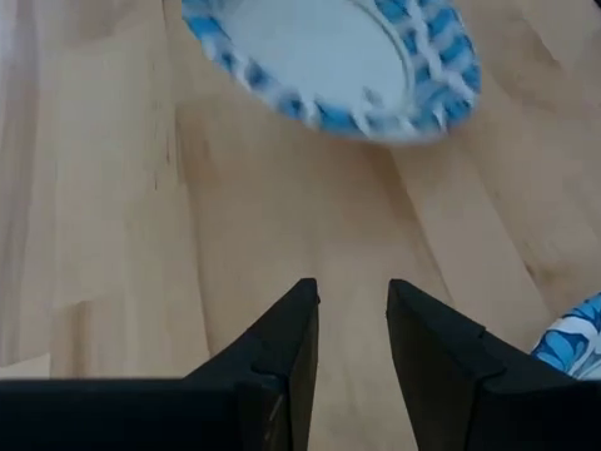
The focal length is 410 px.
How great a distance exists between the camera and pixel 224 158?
0.289 m

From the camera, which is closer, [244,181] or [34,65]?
[244,181]

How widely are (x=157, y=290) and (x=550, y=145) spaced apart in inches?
10.50

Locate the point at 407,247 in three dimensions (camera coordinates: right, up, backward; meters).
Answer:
(0.064, -0.013, -0.239)

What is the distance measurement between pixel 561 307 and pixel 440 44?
0.169 metres

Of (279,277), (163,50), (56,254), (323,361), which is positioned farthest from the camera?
(163,50)

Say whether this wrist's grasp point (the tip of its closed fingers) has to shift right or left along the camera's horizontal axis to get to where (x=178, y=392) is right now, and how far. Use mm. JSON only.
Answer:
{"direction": "left", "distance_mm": 27}

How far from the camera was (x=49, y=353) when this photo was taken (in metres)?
0.246

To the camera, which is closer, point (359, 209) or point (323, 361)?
point (323, 361)

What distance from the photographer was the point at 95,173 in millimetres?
301

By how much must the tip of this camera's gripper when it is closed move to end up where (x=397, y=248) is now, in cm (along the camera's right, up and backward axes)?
(4.1, 0.6, -13.1)

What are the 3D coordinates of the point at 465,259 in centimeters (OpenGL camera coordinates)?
(9.6, -2.0, -23.0)

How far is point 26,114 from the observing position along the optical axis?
34.0 centimetres

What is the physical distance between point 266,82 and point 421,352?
158 mm

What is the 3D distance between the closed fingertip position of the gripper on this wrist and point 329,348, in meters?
0.122

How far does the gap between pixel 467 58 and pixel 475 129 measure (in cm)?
4.7

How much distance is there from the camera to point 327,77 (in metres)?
0.240

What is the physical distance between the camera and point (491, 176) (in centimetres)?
25.1

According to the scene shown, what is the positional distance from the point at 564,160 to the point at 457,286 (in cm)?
11.2

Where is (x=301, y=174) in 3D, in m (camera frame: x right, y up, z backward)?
(0.001, 0.034, -0.274)

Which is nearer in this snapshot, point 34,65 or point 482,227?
point 482,227

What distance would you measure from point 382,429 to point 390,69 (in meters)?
0.202

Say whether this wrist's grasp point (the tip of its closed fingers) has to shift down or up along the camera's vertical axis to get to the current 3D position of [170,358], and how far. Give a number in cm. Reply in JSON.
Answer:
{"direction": "down", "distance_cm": 5.5}

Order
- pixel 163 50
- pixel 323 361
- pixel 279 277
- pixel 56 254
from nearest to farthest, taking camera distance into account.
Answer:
1. pixel 323 361
2. pixel 279 277
3. pixel 56 254
4. pixel 163 50

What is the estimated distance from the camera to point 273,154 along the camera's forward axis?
11.21 inches

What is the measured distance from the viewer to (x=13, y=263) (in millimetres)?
278

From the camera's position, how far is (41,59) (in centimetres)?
36.9
